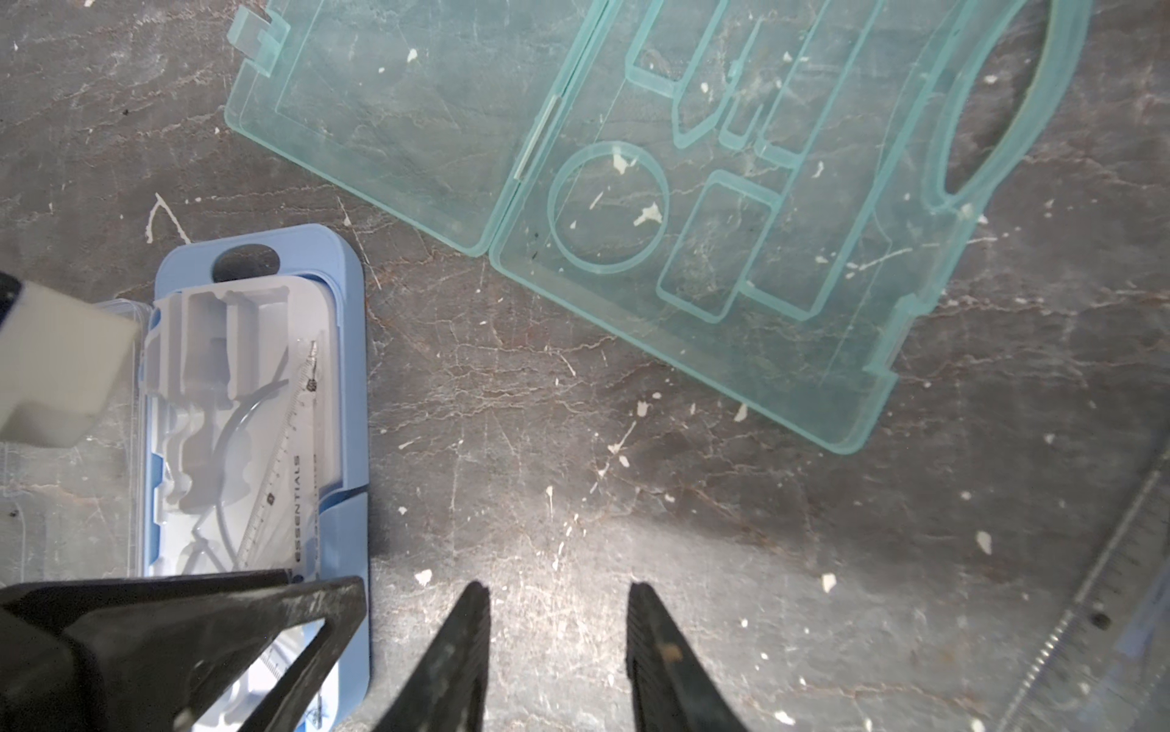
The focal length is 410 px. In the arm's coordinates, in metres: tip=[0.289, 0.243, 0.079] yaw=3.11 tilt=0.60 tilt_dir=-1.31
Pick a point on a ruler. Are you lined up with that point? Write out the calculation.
Ruler: pixel (278, 545)
Where the gripper would land, going straight down: (598, 524)
Error right in the picture ≈ -0.130 m
Error up in the picture ≈ -0.010 m
Picture right, in the arm's axes = (cos(yaw), sin(yaw)) = (cos(3.11), sin(3.11)) = (-1.000, 0.032)
Picture up, in the arm's axes = (-sin(yaw), cos(yaw)) = (-0.032, -1.000)
Move = error right × picture right + error up × picture up = -0.130 × (-1.000, 0.032) + (-0.010) × (-0.032, -1.000) = (0.130, 0.006) m
Goal = tip + move = (0.289, 0.243) + (0.130, 0.006) = (0.419, 0.249) m
Distance to move = √(0.130² + 0.006²) = 0.130 m
Lined up (within 0.02 m)? 0.130 ≥ 0.02, so no
